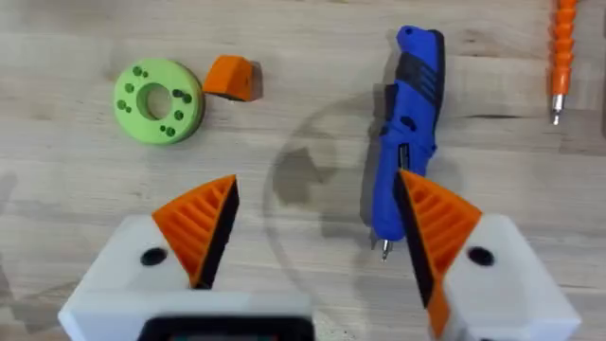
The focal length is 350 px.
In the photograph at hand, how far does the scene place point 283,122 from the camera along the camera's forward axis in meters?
0.364

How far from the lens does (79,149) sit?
381mm

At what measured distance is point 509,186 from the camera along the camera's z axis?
0.358 m

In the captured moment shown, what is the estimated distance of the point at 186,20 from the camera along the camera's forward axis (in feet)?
1.179

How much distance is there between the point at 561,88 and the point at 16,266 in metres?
0.617

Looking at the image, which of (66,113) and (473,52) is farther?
(66,113)

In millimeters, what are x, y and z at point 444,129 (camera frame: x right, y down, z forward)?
(141, -37, 355)

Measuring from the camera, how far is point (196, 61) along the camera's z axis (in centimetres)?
36.3

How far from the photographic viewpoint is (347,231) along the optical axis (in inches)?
14.67

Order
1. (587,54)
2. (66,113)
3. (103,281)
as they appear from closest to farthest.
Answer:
1. (103,281)
2. (587,54)
3. (66,113)

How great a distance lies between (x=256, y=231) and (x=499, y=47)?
0.313 m

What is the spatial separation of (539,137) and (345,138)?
196mm

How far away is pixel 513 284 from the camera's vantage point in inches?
4.06

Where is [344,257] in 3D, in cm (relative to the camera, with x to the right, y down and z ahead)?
(4.0, 10.0, 37.6)

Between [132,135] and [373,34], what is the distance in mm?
277

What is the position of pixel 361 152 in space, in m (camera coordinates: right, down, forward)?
(0.056, -0.013, 0.363)

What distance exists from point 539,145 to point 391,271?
19.9 centimetres

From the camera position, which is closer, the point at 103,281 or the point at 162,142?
the point at 103,281

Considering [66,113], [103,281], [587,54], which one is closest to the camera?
[103,281]

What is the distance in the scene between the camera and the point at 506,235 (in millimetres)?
123

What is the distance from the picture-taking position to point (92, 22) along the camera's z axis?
36.5 cm

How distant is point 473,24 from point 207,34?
269 millimetres
